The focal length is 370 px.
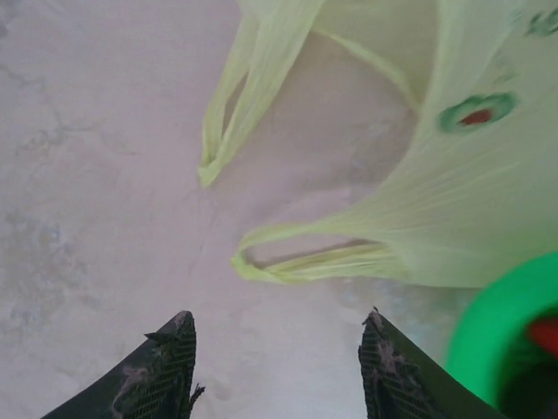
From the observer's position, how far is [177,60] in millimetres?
324

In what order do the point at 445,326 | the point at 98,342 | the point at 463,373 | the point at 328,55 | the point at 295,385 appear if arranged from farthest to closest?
1. the point at 98,342
2. the point at 328,55
3. the point at 295,385
4. the point at 445,326
5. the point at 463,373

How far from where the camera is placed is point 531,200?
0.566 ft

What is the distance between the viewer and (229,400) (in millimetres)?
262

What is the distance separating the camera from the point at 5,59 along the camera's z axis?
0.394 metres

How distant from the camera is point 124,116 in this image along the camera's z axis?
0.332 metres

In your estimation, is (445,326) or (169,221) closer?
(445,326)

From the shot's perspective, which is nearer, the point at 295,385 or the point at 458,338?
the point at 458,338

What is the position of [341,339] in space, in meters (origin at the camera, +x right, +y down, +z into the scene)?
(0.042, 0.088, 0.246)

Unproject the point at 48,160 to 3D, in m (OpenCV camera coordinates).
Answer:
(-0.225, -0.048, 0.351)

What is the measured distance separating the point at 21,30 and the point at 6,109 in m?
0.090

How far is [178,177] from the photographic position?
0.999 feet

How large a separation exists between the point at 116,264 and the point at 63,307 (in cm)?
6.5

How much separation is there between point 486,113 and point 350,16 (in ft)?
0.494

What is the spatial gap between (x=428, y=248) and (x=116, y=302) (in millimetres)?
250

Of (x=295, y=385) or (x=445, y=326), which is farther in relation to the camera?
(x=295, y=385)

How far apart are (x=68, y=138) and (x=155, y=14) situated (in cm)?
14.5

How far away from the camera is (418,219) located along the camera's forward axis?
183 mm

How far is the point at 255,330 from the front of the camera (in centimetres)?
26.4

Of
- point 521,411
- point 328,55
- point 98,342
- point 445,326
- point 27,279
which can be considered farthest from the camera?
point 27,279

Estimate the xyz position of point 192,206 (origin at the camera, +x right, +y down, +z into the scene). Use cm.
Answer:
(-7.1, -0.2, 29.6)

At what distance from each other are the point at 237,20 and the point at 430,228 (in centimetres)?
24.2

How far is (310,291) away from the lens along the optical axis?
10.12 inches
